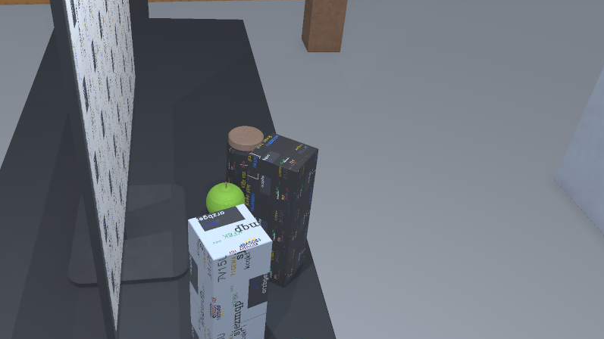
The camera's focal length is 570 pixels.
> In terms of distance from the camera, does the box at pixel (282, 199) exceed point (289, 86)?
No.
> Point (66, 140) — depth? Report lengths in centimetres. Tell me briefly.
The distance from the camera to point (66, 140) is 107.7 cm.
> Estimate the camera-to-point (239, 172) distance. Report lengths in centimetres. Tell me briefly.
From the viewpoint of this photo, point (239, 172) is 94.2 cm away.
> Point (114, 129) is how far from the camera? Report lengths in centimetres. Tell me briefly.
Point (114, 129) appears at a camera distance of 66.0 cm.
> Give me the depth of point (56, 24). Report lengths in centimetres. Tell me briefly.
From the lens, point (56, 24) is about 38.6 cm away.
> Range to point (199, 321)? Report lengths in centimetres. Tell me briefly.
The range from the camera to point (199, 321) is 68.9 cm.
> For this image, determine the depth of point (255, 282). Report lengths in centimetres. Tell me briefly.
Point (255, 282) is at a depth of 63.7 cm.
